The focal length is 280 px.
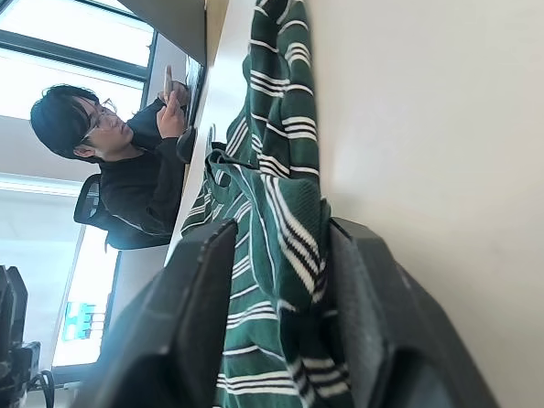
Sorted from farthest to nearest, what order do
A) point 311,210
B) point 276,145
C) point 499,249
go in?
point 276,145
point 311,210
point 499,249

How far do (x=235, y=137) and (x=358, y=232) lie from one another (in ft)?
0.636

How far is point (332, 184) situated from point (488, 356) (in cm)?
7.5

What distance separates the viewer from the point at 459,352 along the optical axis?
0.050 m

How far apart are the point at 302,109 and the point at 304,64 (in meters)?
0.028

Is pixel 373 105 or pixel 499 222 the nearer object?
pixel 499 222

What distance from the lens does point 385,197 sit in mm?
92

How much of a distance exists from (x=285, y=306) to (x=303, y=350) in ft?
0.048

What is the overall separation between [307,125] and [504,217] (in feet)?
0.299

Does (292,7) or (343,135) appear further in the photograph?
(292,7)

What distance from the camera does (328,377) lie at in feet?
0.266

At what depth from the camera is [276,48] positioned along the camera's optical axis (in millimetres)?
184

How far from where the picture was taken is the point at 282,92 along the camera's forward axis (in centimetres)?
16.7

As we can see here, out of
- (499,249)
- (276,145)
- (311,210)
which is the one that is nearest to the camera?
(499,249)

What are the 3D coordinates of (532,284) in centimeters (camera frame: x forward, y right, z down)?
(5.9, 5.7, 1.8)

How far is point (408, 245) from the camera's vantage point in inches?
3.24

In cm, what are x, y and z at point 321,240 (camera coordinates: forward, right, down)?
(9.3, 1.7, 1.2)

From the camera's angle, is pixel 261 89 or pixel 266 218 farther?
pixel 261 89

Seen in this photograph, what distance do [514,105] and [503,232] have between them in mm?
31

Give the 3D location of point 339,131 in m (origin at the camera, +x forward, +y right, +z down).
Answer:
(0.121, 0.029, -0.031)

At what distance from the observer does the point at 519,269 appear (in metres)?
0.062

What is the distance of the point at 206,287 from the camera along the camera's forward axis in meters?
0.064

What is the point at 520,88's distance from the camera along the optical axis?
0.222 feet
